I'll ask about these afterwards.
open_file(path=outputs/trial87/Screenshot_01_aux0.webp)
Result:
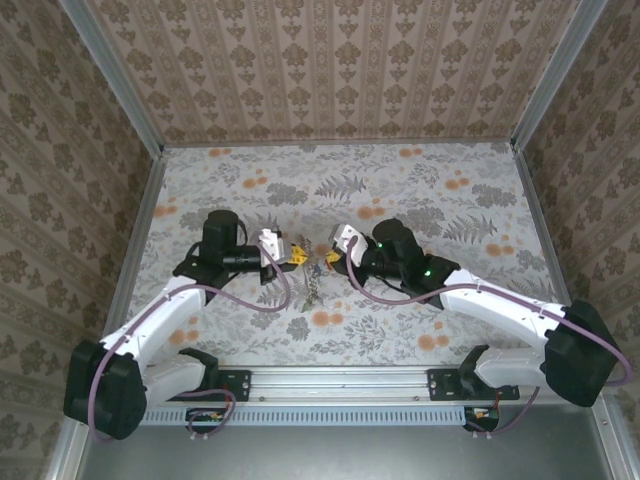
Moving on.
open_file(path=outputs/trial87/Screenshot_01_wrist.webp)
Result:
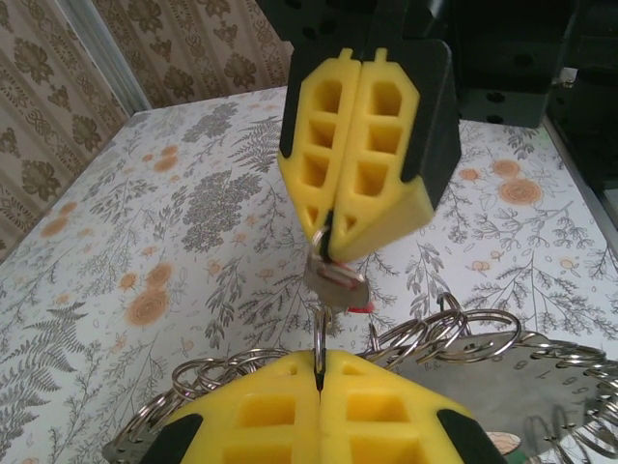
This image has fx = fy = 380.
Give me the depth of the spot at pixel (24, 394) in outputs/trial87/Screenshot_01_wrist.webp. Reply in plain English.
The estimated depth of the spot at pixel (24, 394) in outputs/trial87/Screenshot_01_wrist.webp from the camera is 0.347 meters.

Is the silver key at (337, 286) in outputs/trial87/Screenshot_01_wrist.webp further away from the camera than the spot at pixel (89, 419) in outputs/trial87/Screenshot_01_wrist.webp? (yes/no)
No.

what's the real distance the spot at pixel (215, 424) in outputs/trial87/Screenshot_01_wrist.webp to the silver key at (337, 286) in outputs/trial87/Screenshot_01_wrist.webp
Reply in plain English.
distance from the spot at pixel (215, 424) in outputs/trial87/Screenshot_01_wrist.webp to the silver key at (337, 286) in outputs/trial87/Screenshot_01_wrist.webp is roughly 0.071 meters

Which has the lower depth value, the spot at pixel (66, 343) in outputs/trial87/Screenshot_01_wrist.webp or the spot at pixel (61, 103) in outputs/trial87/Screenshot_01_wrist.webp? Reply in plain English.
Comparing how far the spot at pixel (66, 343) in outputs/trial87/Screenshot_01_wrist.webp and the spot at pixel (61, 103) in outputs/trial87/Screenshot_01_wrist.webp are from the camera, the nearer is the spot at pixel (66, 343) in outputs/trial87/Screenshot_01_wrist.webp.

